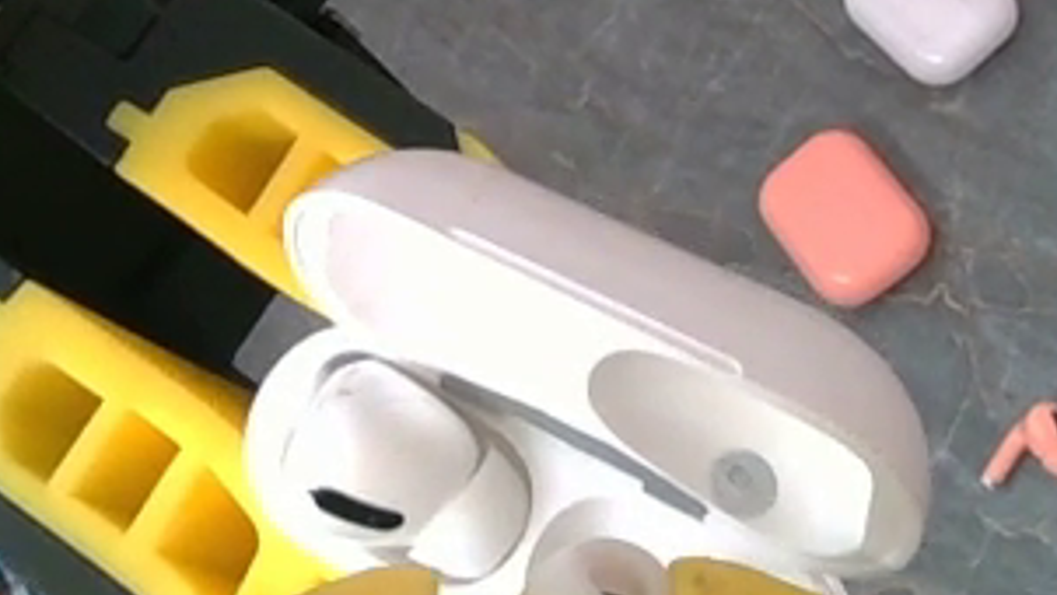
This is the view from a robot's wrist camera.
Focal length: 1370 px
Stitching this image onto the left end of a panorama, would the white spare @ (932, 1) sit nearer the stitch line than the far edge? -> yes
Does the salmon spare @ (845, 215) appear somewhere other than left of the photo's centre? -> yes
